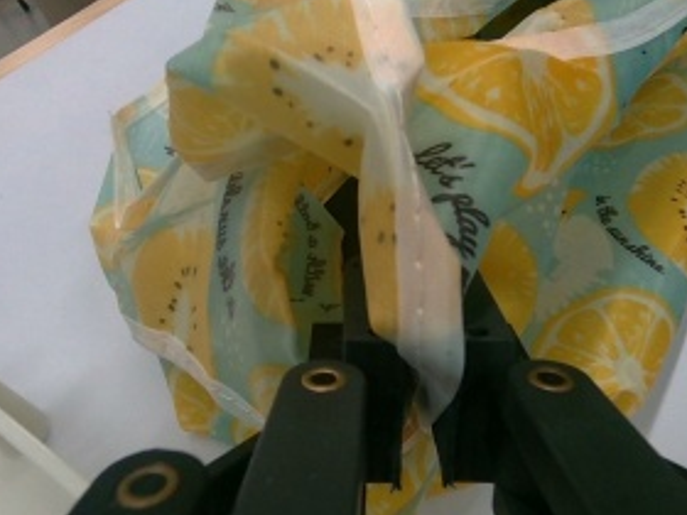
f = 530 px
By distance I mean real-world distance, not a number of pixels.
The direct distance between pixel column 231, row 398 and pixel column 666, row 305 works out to 0.121 m.
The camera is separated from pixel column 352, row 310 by 0.087 m.
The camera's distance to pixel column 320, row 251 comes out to 0.110 m.
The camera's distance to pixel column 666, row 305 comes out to 0.148 m.
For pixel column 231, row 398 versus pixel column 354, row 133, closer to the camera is pixel column 354, row 133.
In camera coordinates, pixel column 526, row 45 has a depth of 0.095 m.
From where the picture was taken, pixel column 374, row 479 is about 0.080 m away.
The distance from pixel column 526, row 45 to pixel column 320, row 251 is 0.055 m.
